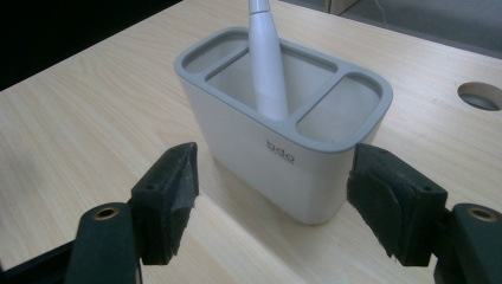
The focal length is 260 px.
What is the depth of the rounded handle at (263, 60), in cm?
18.5
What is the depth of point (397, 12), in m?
1.745
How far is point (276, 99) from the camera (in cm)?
19.2
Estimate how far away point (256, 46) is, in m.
0.183
